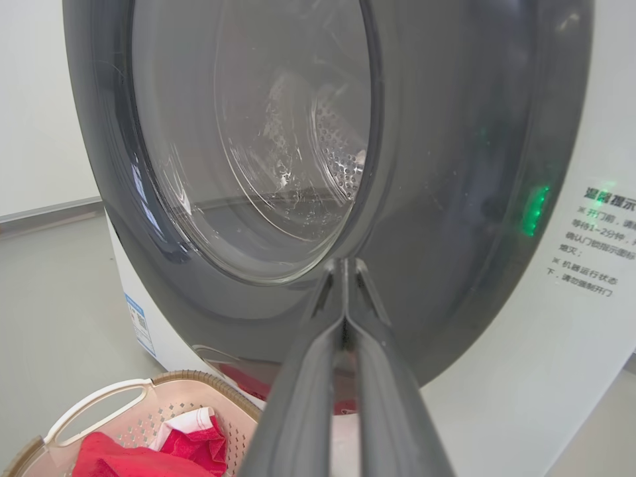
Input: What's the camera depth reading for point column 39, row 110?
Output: The scene depth at point column 39, row 110 is 88.2 centimetres.
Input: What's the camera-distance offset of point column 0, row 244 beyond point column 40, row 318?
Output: From the camera, point column 0, row 244 is more distant than point column 40, row 318 by 21.1 centimetres.
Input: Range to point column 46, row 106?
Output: Seen from the camera, point column 46, row 106 lies at a depth of 89.3 centimetres.
